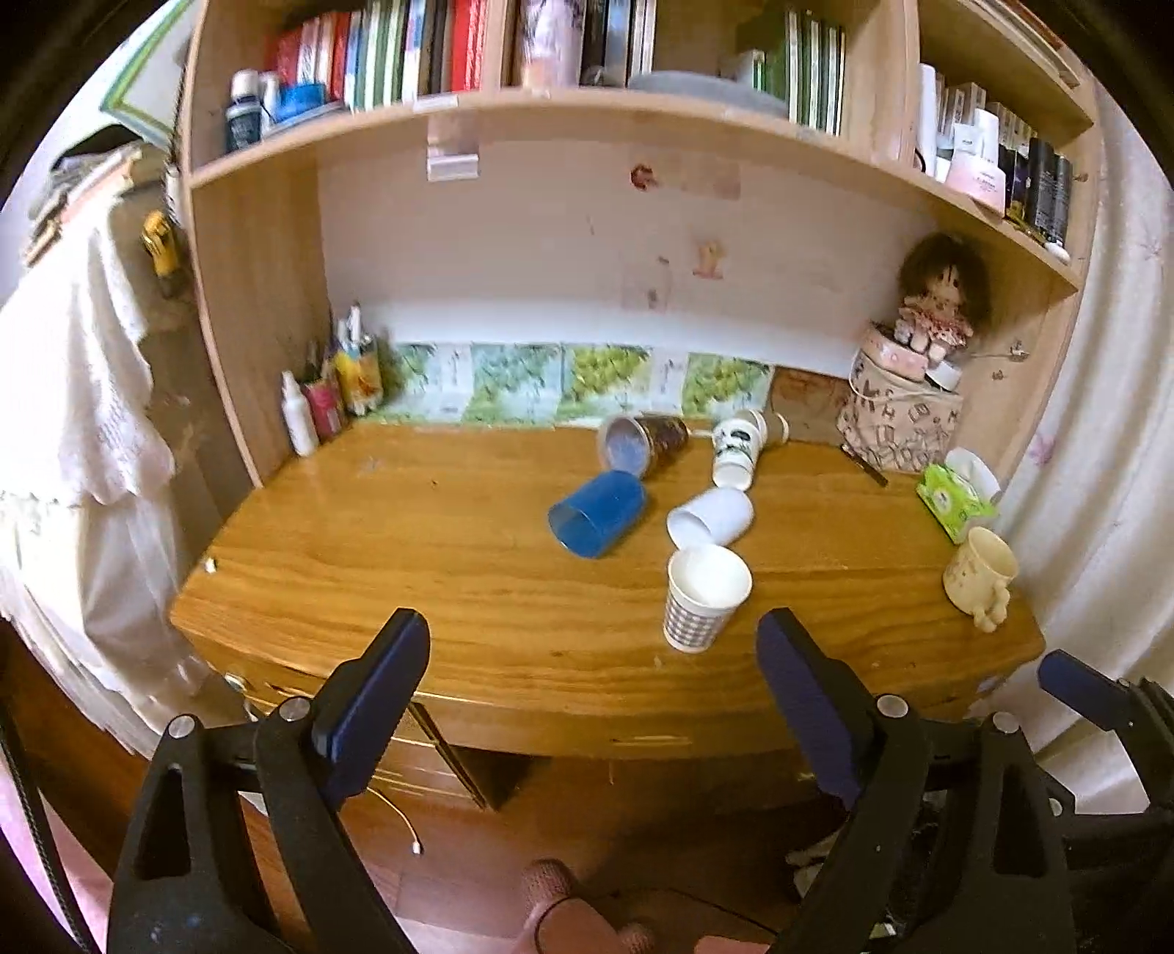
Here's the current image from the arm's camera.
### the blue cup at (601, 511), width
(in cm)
Probably around 6.8cm.

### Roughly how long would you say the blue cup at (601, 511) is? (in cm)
Best guess, 11.3cm.

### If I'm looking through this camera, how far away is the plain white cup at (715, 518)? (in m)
Depth: 0.468m.

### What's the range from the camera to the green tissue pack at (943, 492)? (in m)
0.541m or so.

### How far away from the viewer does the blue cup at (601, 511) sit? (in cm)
Approximately 46.5cm.

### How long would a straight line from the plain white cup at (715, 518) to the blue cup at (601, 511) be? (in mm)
About 123mm.

